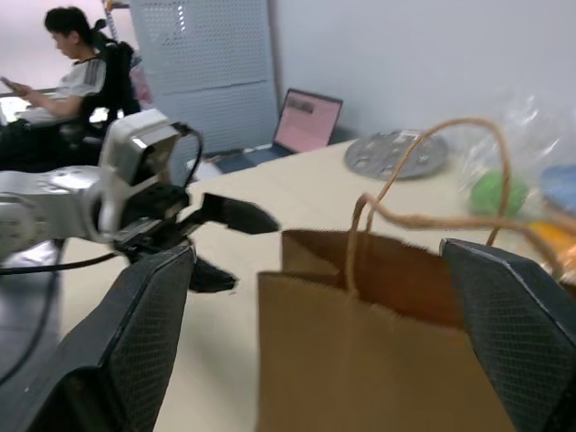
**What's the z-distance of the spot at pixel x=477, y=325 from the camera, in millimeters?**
87

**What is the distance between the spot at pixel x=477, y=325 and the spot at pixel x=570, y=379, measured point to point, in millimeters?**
28

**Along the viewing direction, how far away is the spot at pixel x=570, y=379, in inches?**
2.3

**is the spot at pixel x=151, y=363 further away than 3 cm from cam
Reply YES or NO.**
YES

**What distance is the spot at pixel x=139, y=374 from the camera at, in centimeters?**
6.5

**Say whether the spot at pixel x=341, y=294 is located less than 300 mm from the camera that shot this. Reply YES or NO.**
YES

